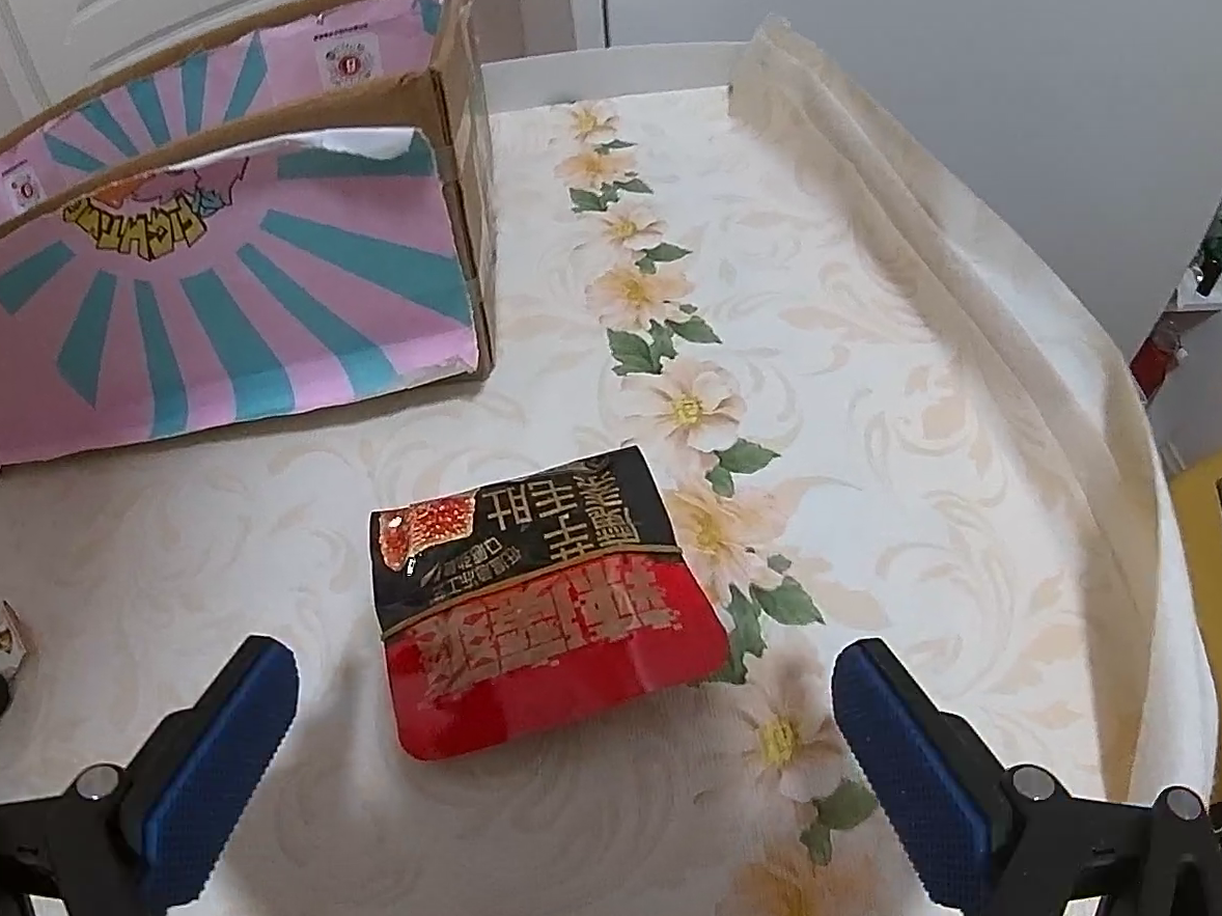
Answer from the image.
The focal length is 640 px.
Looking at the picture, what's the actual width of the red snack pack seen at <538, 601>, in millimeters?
About 74 millimeters, judging by the image.
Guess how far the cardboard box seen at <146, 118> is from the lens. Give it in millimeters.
Roughly 244 millimeters from the viewpoint.
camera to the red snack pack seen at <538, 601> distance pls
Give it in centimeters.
Close to 13.9 centimeters.
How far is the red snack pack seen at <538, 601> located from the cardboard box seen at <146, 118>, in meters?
That's roughly 0.317 meters.
